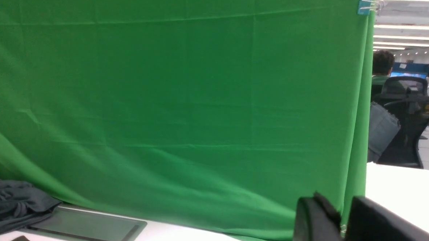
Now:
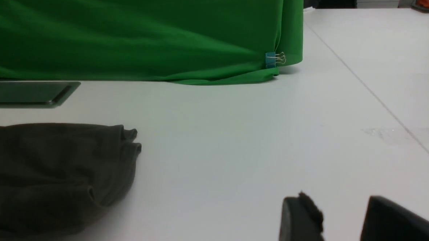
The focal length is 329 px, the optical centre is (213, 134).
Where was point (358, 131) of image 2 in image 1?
out of view
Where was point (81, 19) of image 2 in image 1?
[161, 169]
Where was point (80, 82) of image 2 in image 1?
[147, 222]
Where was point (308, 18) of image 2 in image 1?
[368, 176]
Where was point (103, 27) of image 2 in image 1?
[178, 177]
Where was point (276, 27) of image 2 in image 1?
[339, 202]
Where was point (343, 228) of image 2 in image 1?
out of view
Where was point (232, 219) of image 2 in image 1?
out of view
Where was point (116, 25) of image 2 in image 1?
[190, 178]
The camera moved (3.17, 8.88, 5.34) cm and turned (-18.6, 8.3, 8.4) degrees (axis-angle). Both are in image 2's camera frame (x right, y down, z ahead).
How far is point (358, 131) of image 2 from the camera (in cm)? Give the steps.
Same point in image 1: out of view, so can't triangulate
Depth ≈ 49.6 cm
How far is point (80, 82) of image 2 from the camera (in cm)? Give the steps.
Same point in image 1: (147, 222)
Lens distortion: small
Without the rotation = (147, 222) rotated by (18.6, -8.3, -8.4) degrees = (105, 127)
Shift in y = 127 − 82 = 45 px
Pixels from centre = 127 − 134 = -7 px
Depth = (focal length × move down − pixels from centre × move ahead) ÷ shift = (329 × 8.88 − (-7) × 5.34) ÷ 45 = (2921.52 − (-37.38)) ÷ 45 = 2958.9 ÷ 45 = 65.8 cm
